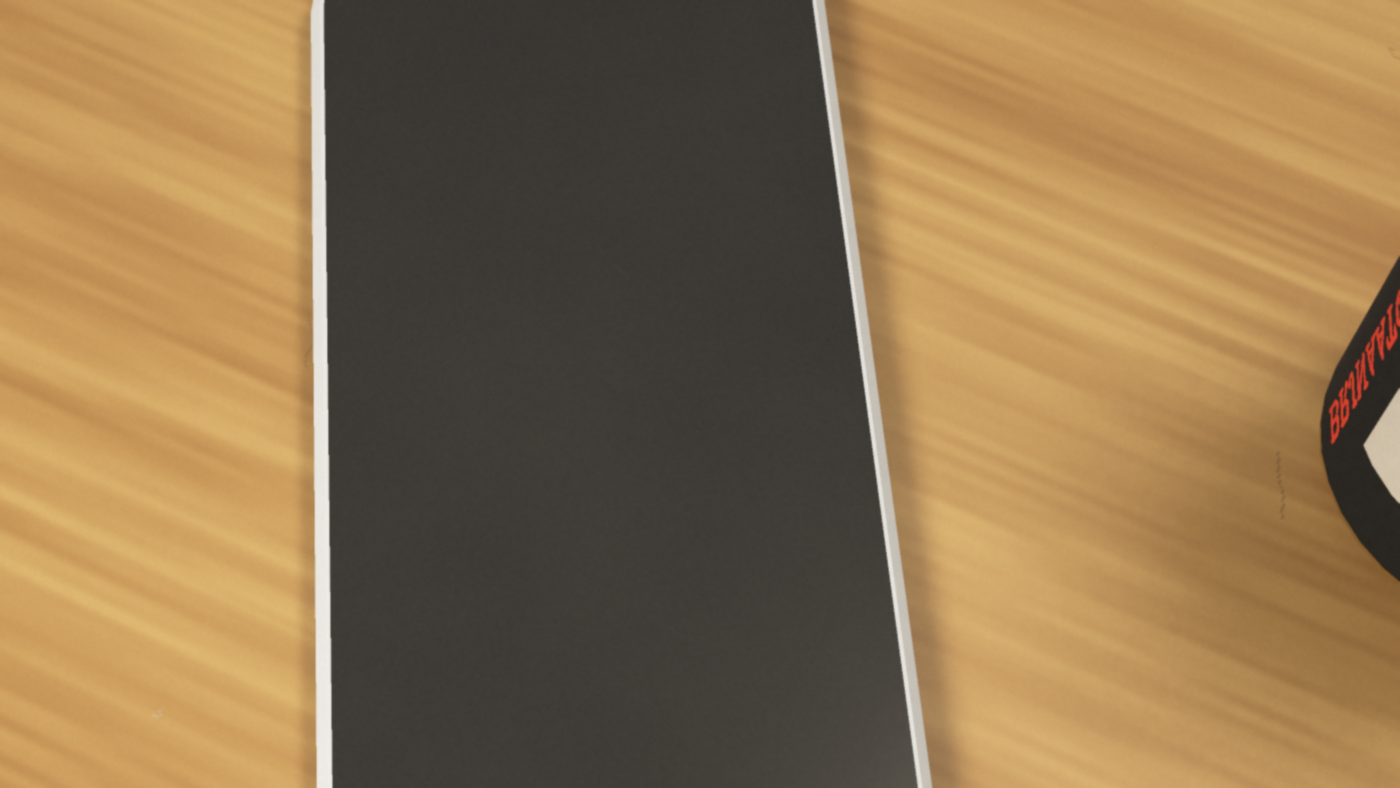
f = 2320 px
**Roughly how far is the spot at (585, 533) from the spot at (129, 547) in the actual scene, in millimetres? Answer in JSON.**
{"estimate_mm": 61}

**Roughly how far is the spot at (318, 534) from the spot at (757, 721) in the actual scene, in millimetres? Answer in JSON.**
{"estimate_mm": 63}

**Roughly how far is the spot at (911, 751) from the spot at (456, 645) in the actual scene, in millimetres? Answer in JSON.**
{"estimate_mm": 59}

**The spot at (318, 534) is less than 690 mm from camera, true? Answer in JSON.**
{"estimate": true}

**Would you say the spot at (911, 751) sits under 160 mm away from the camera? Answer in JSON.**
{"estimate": false}

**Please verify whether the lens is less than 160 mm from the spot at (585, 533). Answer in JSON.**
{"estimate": false}

